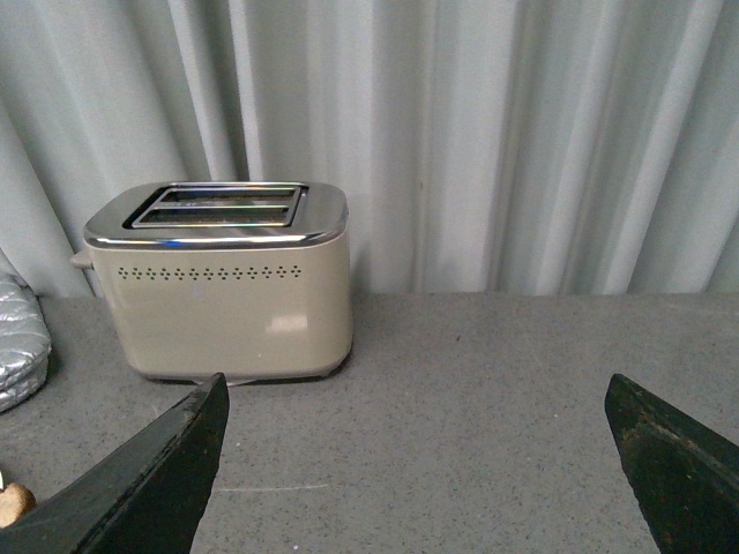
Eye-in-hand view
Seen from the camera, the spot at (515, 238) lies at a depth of 27 in.
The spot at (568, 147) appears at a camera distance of 23 in.
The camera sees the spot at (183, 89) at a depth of 22 in.
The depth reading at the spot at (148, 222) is 17 in.
